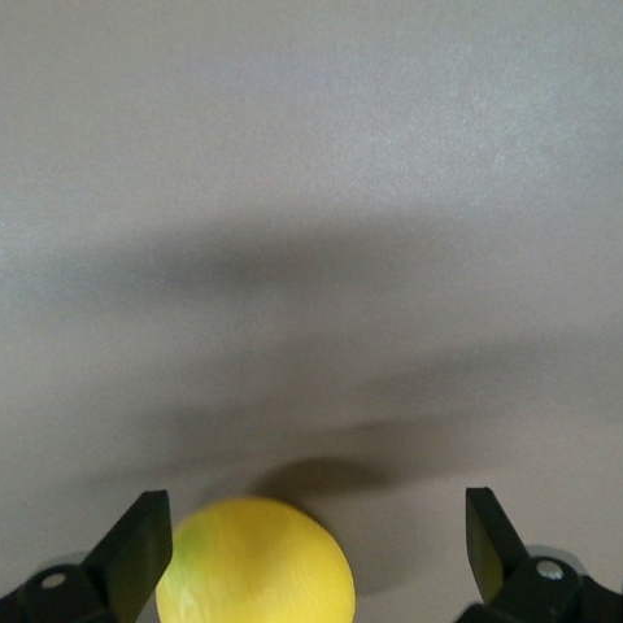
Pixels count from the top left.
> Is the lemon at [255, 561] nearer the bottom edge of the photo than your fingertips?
Yes.
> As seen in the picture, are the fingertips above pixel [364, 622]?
Yes.
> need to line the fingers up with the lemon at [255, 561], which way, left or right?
The answer is left.
